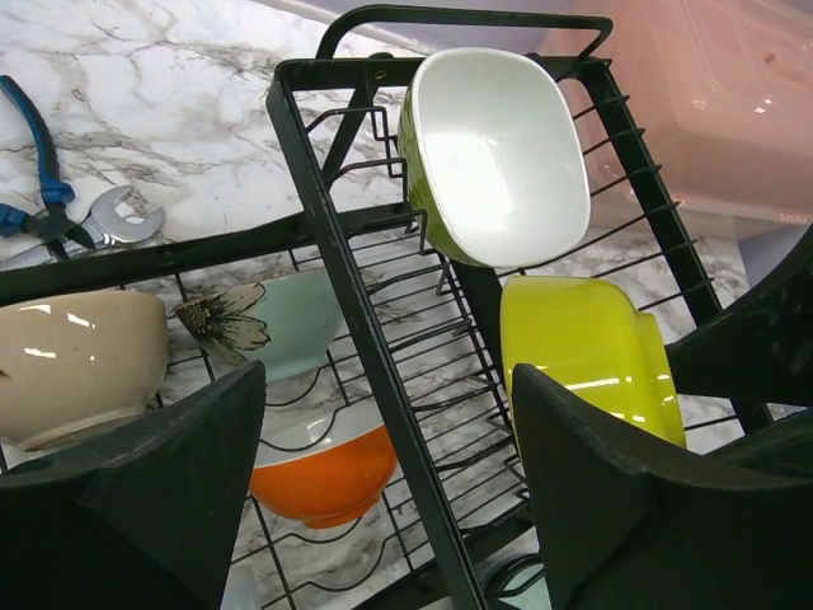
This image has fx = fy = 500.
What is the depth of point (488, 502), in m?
0.45
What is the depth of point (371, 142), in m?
0.51
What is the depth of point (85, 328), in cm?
25.9
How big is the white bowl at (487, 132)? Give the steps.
Real span ≈ 10.2 cm
Edge pixels: (472, 48), (512, 265)
Span in pixels = √((512 − 472)² + (265 − 48)²) = 221 px
